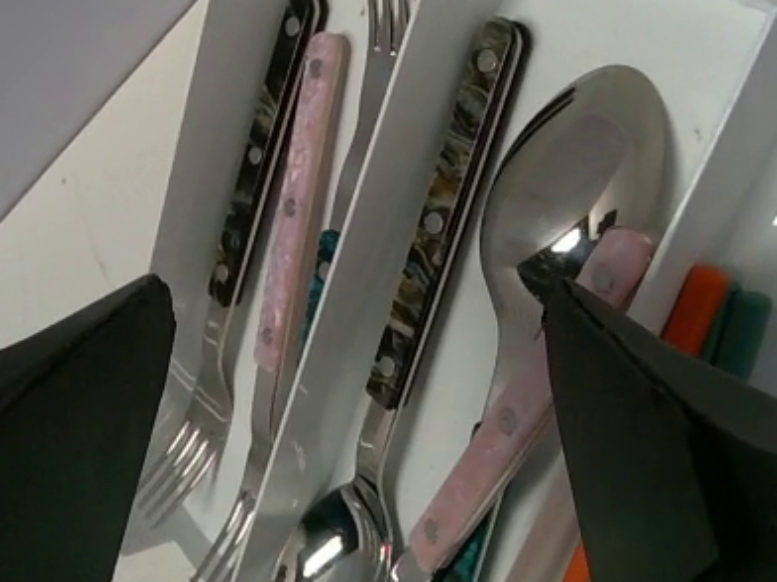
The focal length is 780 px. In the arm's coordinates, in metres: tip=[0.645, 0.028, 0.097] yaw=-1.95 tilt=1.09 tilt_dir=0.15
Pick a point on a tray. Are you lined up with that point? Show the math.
Tray: at (776, 88)
Spot straight below the gripper: (542, 274)
Gap right in the picture ≈ 0.058 m
Gap up in the picture ≈ 0.041 m
Picture right, in the arm's axes = (cos(yaw), sin(yaw)) = (cos(-1.95), sin(-1.95)) = (-0.370, -0.929)
Picture up, in the arm's axes = (-sin(yaw), cos(yaw)) = (0.929, -0.370)
Move = gap right × picture right + gap up × picture up = 0.058 × (-0.370, -0.929) + 0.041 × (0.929, -0.370) = (0.017, -0.069) m
Target = tip + move = (0.645, 0.028) + (0.017, -0.069) = (0.662, -0.041) m
Length of the move = √(0.017² + (-0.069)²) = 0.071 m
Lined up (within 0.02 m)? 0.071 ≥ 0.02, so no
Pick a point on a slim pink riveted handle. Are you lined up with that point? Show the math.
Slim pink riveted handle: at (292, 258)
Spot straight below the gripper: (542, 274)
Gap right in the picture ≈ -0.096 m
Gap up in the picture ≈ -0.002 m
Picture right, in the arm's axes = (cos(yaw), sin(yaw)) = (cos(-1.95), sin(-1.95)) = (-0.370, -0.929)
Picture up, in the arm's axes = (-sin(yaw), cos(yaw)) = (0.929, -0.370)
Move = gap right × picture right + gap up × picture up = -0.096 × (-0.370, -0.929) + (-0.002) × (0.929, -0.370) = (0.034, 0.090) m
Target = tip + move = (0.645, 0.028) + (0.034, 0.090) = (0.679, 0.118) m
Length of the move = √(0.034² + 0.090²) = 0.096 m
Lined up (within 0.02 m)? 0.096 ≥ 0.02, so no
